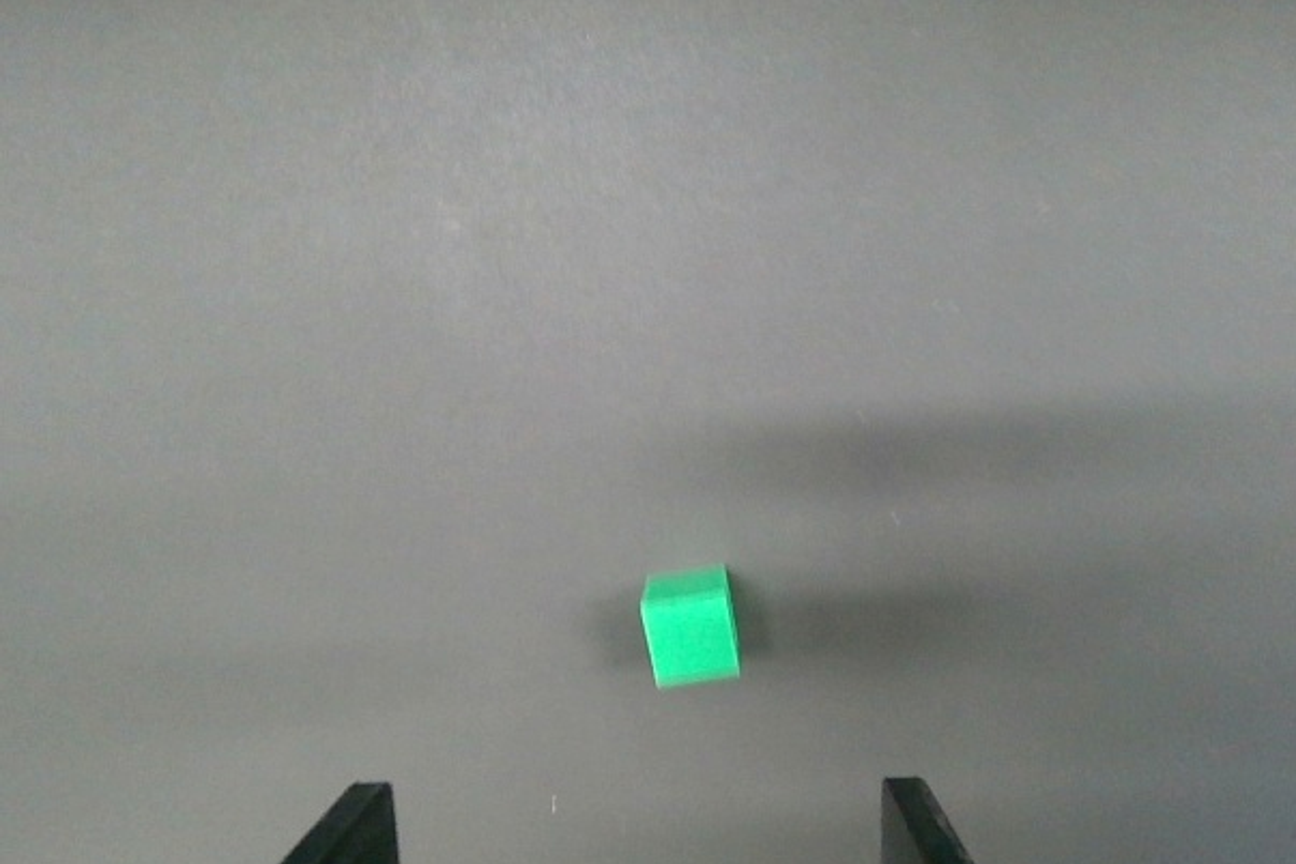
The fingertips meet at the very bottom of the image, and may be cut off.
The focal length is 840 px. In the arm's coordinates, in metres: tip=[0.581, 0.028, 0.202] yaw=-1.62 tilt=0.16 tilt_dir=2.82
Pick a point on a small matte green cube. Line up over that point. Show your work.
Small matte green cube: pixel (684, 607)
Going straight down, the gripper lands at: (690, 550)
Offset right in the image ≈ -0.001 m
Offset up in the image ≈ -0.015 m
Image right, in the arm's axes = (cos(yaw), sin(yaw)) = (cos(-1.62), sin(-1.62)) = (-0.049, -0.999)
Image up, in the arm's axes = (-sin(yaw), cos(yaw)) = (0.999, -0.049)
Move = offset right · image right + offset up · image up = -0.001 · (-0.049, -0.999) + (-0.015) · (0.999, -0.049) = (-0.015, 0.002) m
New position = tip + move = (0.581, 0.028) + (-0.015, 0.002) = (0.566, 0.030) m
Distance to move = √((-0.015)² + 0.002²) = 0.015 m
Lined up before the move (within 0.02 m)? 0.015 < 0.02, so yes
